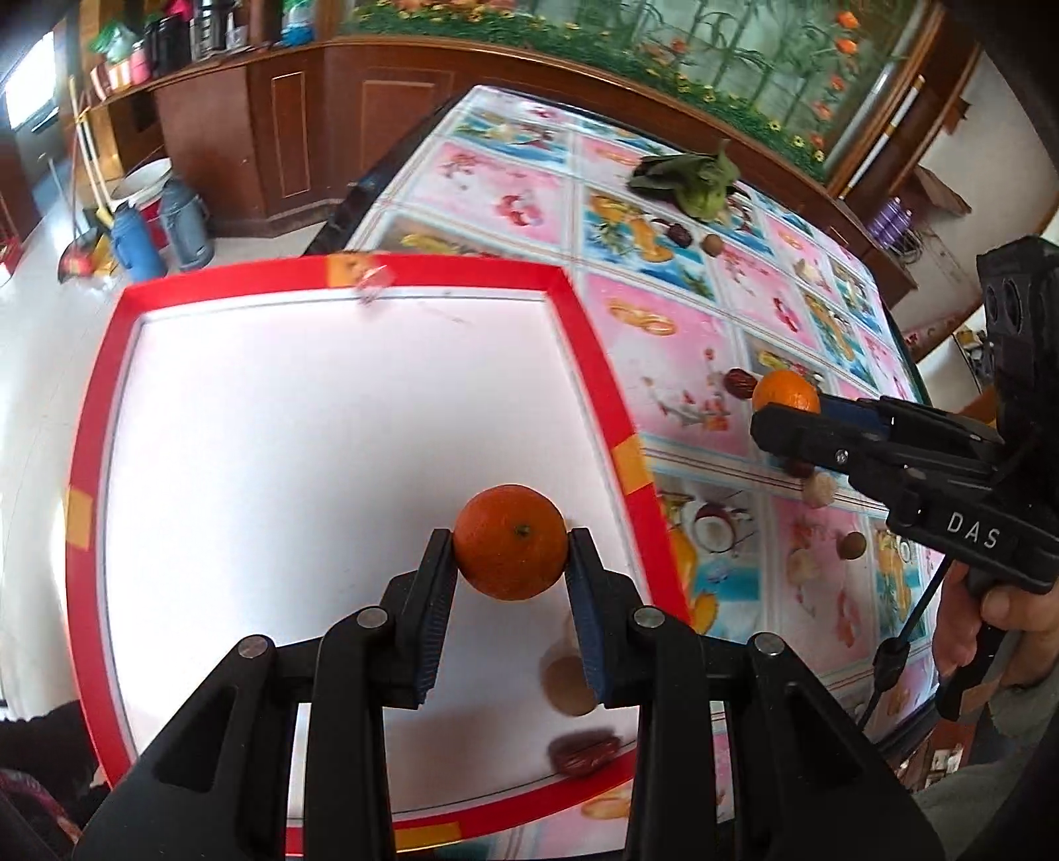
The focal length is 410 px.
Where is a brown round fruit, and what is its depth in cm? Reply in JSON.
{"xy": [509, 536], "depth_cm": 10.3}
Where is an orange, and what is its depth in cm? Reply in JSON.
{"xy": [785, 387], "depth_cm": 13.1}
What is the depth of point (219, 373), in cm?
16.4
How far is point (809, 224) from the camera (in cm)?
48.7
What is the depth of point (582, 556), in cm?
10.3
